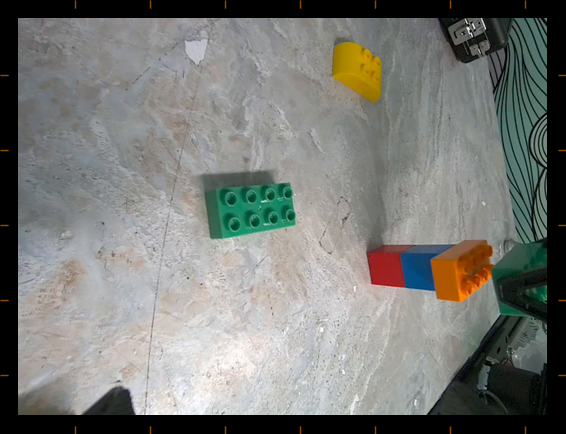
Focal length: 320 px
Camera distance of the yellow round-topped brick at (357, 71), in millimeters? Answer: roughly 307 mm
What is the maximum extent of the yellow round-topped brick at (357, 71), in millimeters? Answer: roughly 57 mm
